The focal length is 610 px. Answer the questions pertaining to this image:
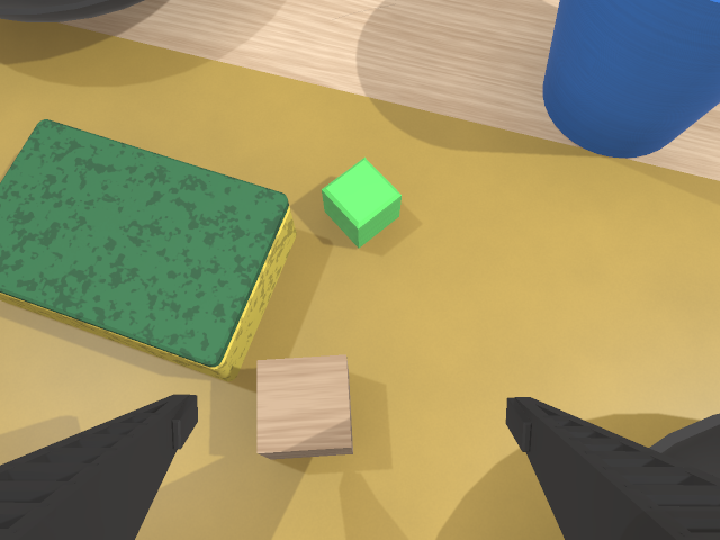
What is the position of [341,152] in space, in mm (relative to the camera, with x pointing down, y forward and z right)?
(-50, 261, -8)

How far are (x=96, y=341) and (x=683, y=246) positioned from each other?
0.23m

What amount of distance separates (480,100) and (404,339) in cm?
11.4

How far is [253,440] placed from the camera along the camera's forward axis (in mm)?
220

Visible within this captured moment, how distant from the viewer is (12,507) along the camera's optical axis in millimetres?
80

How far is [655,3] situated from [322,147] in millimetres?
135

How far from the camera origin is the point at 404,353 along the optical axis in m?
0.23

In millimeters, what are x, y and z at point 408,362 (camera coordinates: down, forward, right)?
(35, 229, 18)

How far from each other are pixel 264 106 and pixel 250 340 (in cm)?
10.7

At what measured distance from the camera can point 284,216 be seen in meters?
0.22

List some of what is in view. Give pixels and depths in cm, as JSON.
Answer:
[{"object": "cube", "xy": [361, 201], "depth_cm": 22.9}, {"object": "sponge", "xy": [141, 246], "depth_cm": 21.1}, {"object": "cup", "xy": [631, 72], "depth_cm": 20.4}, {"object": "block", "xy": [304, 407], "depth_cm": 19.5}]

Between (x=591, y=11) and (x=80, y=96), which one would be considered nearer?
(x=591, y=11)

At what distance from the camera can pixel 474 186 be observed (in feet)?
0.84

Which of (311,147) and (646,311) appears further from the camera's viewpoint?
(311,147)

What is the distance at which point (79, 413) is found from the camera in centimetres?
22.4

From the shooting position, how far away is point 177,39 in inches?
11.20

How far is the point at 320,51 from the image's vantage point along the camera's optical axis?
0.28 m
